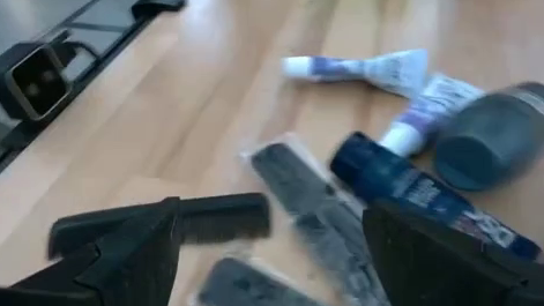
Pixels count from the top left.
Tell me how far into the scene the spot at pixel x=206, y=206 sits, measured from the camera. Use millimeters. Answer in JSON. -> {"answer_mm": 212}
Is the spot at pixel x=512, y=259 located more distant from the camera compared to the spot at pixel x=418, y=13? Answer in JSON. -> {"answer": false}
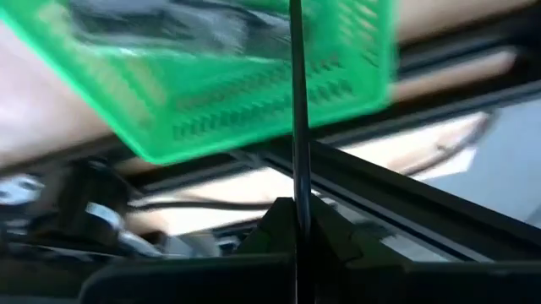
Tell me how far into the scene the spot at pixel x=366, y=19 sits, measured from the camera. Use millimeters. Answer in JSON. -> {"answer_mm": 141}
Is the spot at pixel x=425, y=228 located more distant from the camera compared to the spot at pixel x=194, y=237? Answer in JSON. -> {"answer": false}
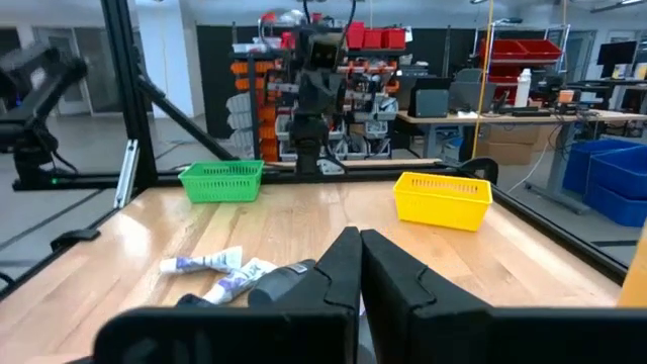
Tell me how far into the scene the spot at pixel x=606, y=56 sits, measured from the camera. Use millimeters. Answer in JSON. -> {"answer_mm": 3419}
Is the spot at pixel x=627, y=231 located more distant from the camera compared to the spot at pixel x=312, y=279? Answer in JSON. -> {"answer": true}
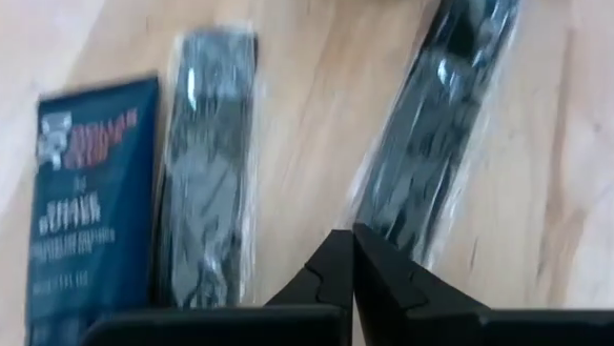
Tell me how far into the scene the spot at pixel x=510, y=52 sits, measured from the camera. Use millimeters. Answer in JSON. -> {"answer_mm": 125}
Is the spot at pixel x=81, y=25 located more distant from the camera compared to the spot at pixel x=230, y=263? Answer in JSON. -> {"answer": true}
